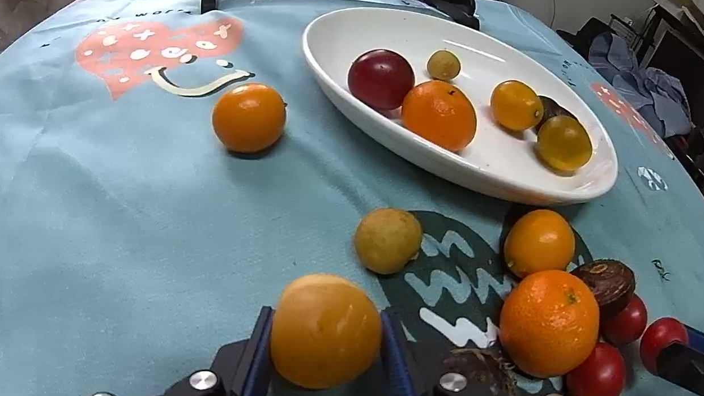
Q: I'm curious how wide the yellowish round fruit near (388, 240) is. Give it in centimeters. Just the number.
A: 2.8
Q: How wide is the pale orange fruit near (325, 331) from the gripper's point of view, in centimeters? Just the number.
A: 3.4
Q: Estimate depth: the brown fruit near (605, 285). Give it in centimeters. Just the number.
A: 12.3
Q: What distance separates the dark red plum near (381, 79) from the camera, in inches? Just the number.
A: 7.3
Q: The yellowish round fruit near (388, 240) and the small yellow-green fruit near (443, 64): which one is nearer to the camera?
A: yellowish round fruit
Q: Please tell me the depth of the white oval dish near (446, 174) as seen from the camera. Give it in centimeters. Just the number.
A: 16.1
